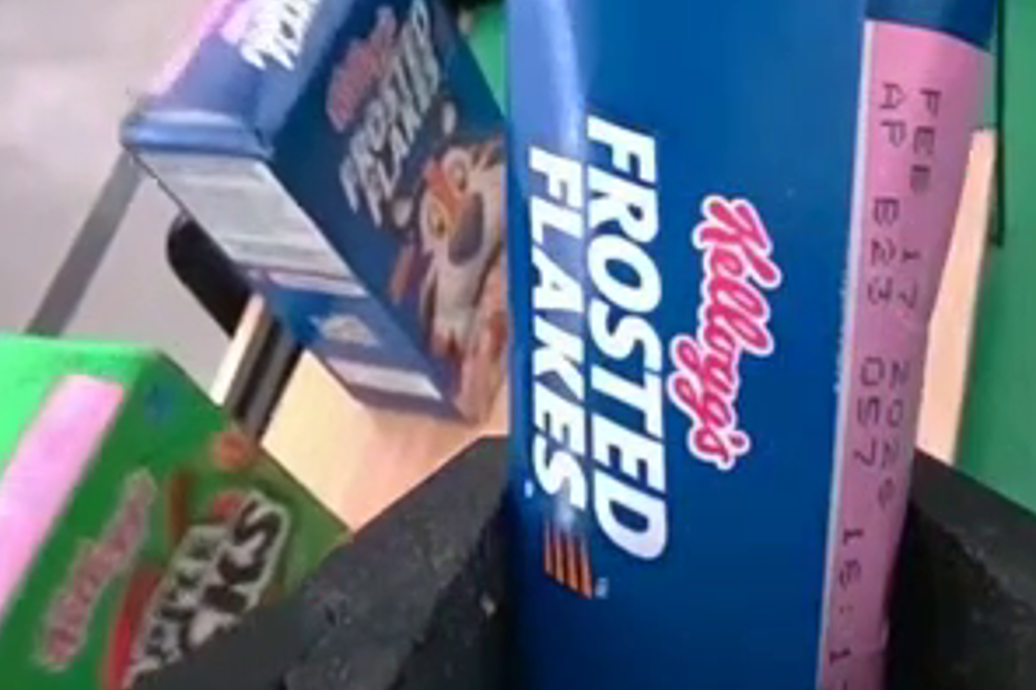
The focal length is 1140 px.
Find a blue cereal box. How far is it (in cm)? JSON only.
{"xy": [316, 124], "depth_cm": 24.1}
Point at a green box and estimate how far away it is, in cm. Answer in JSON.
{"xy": [92, 523], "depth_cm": 19.5}
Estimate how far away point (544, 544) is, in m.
0.09
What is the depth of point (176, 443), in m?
0.21
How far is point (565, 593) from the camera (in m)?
0.09
